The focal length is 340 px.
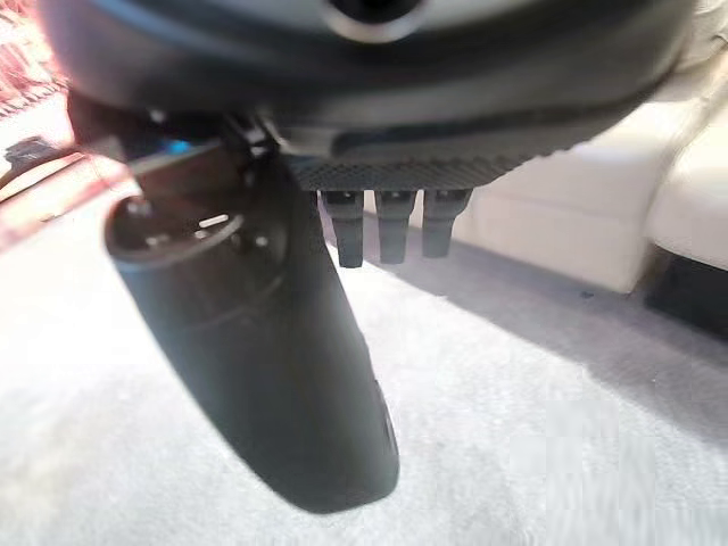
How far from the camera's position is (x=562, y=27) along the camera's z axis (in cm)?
4.3

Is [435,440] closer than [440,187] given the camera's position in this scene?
No

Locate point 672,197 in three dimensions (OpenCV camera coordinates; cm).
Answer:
(36.7, -10.2, 40.0)

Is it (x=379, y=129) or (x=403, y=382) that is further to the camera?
(x=403, y=382)

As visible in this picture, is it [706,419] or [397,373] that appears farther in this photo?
[397,373]

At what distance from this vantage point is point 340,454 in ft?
0.21

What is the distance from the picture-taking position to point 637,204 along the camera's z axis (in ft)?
1.45

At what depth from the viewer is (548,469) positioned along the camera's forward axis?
1.558 ft

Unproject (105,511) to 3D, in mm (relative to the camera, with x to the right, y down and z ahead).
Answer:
(-520, 463, 700)

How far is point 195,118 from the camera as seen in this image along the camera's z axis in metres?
0.05

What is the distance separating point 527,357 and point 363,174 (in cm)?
62.3

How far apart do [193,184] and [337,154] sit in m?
0.02

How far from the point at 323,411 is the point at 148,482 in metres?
0.87

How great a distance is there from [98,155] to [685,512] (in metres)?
0.61

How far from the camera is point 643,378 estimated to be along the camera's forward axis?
51.1 cm

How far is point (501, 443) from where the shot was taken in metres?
0.52

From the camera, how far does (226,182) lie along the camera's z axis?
5.2cm
